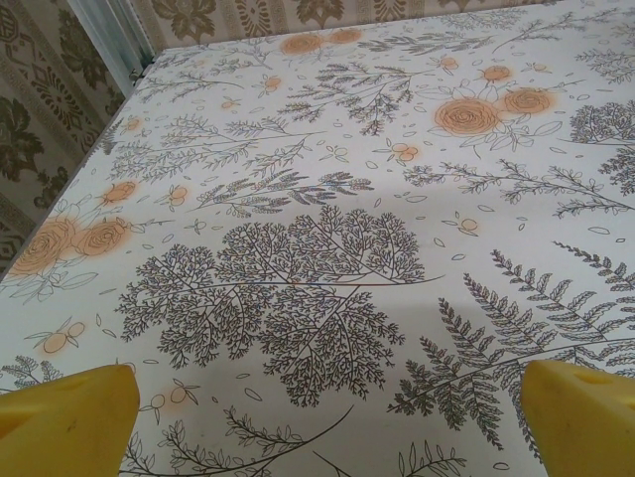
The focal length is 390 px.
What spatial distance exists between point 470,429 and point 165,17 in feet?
1.54

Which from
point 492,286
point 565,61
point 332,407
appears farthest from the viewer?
point 565,61

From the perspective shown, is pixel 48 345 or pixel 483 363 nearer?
pixel 483 363

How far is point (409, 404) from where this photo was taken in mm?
148

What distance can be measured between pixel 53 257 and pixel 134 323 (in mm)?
83

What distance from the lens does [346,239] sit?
0.20 meters

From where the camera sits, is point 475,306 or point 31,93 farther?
point 31,93

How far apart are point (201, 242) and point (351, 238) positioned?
0.08 metres

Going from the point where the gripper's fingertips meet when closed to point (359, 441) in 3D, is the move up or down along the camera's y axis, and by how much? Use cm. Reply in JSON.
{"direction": "down", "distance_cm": 4.1}

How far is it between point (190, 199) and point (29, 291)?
10.3cm

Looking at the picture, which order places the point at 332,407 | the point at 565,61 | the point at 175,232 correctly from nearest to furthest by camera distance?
the point at 332,407 → the point at 175,232 → the point at 565,61

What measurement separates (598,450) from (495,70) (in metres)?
0.28

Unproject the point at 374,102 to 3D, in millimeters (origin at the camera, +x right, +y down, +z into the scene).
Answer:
(38, -97, 276)

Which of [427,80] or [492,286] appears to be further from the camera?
[427,80]

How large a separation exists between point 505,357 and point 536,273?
0.145ft

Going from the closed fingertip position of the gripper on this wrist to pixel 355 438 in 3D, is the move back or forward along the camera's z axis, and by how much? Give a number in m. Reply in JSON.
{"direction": "forward", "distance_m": 0.050}

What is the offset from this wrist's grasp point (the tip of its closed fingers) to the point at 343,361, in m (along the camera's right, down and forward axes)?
(0.008, 0.017, 0.069)

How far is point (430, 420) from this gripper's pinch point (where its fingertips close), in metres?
0.07

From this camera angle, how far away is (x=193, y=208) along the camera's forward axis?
23.6 cm

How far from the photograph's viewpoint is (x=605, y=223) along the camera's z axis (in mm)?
184

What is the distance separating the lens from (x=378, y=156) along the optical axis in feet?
0.79

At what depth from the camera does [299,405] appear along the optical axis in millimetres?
154

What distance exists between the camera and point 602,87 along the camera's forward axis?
0.25 m

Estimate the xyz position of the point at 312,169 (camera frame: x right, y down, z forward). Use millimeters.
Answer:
(-6, -43, 242)

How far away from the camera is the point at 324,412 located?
5.94 inches

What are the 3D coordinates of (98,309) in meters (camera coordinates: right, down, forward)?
(-0.115, 0.037, 0.199)

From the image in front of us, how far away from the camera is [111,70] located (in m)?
0.42
